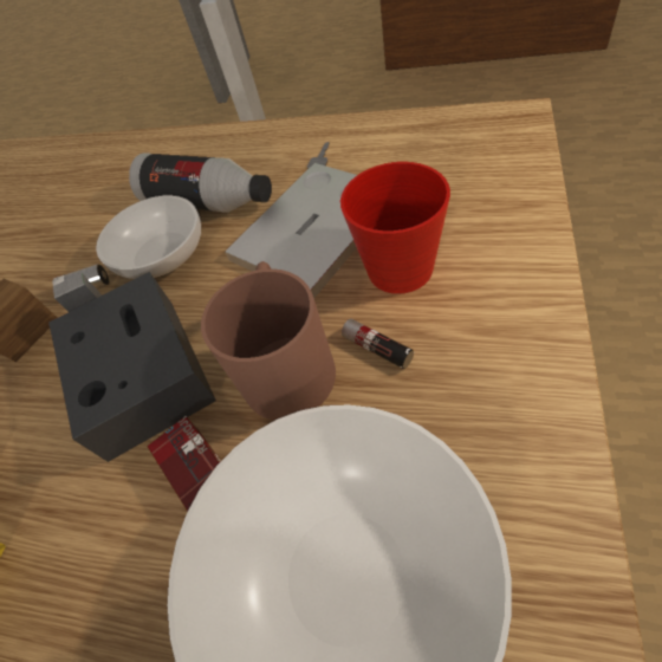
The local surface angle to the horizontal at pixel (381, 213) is 81 degrees.
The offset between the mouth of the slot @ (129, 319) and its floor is 1.5cm.
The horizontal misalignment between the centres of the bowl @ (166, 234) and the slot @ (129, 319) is 13.3cm.
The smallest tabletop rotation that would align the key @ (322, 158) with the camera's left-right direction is 72 degrees.
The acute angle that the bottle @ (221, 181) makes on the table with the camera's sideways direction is 20 degrees.
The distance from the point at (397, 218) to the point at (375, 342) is 13.5cm.
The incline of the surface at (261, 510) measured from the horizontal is 44 degrees.
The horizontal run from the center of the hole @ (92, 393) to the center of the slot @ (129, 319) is 7.4cm.
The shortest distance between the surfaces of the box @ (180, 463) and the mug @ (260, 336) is 4.5cm.
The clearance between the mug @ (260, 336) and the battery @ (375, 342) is 1.7cm.
